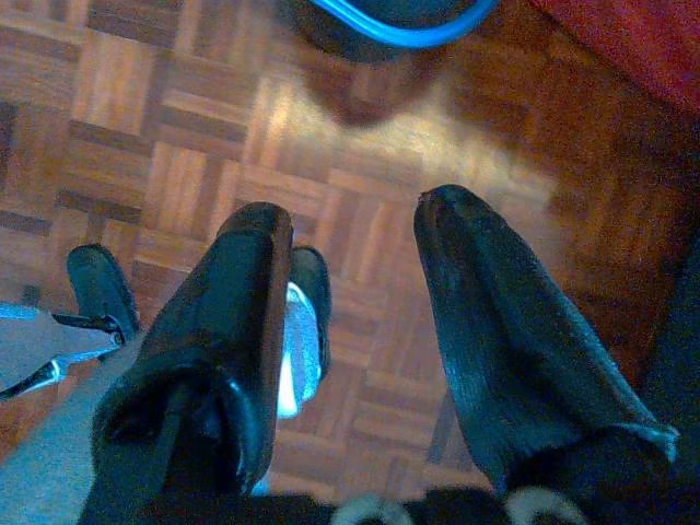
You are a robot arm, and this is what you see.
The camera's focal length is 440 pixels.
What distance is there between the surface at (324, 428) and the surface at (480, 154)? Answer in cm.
49.4 centimeters
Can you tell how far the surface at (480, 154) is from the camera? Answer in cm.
66.6 centimeters
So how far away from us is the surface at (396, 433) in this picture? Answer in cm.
73.2 centimeters
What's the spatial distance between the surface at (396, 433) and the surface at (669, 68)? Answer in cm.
66.7 centimeters
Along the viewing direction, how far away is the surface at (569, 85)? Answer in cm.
65.7 centimeters
